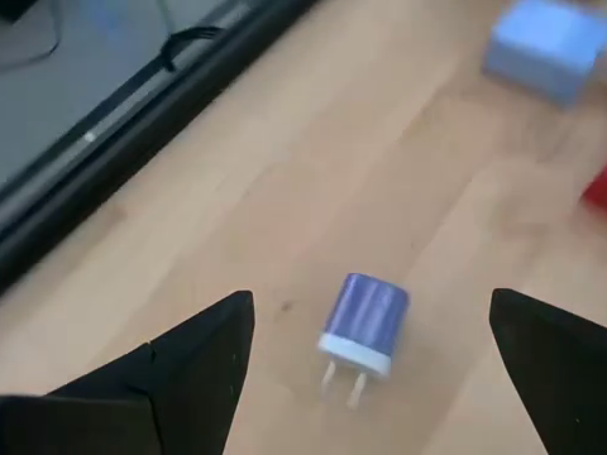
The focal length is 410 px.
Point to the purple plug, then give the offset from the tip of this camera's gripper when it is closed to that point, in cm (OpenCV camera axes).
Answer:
[366,325], offset (0.6, 1.8, 5.0)

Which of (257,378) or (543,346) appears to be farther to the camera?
(257,378)

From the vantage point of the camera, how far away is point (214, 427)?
0.082 metres

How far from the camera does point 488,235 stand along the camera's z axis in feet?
0.636

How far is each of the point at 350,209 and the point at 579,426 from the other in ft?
0.496

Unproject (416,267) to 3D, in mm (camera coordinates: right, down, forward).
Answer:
(54, 19, 192)

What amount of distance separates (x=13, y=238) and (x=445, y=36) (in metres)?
0.277

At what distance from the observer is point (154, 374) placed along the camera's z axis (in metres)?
0.065

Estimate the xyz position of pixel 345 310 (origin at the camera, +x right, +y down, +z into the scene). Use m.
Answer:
(0.017, 0.033, 0.162)

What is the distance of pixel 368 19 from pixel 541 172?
6.15 inches

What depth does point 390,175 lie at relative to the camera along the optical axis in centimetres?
21.8

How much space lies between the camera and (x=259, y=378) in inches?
7.12

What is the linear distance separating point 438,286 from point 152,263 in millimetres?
143

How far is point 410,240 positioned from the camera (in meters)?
0.199

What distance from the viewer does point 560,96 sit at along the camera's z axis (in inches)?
8.65

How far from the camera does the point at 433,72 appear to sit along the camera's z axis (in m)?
0.247

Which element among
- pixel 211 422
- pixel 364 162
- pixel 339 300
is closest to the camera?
pixel 211 422

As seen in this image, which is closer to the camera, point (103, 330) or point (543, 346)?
point (543, 346)
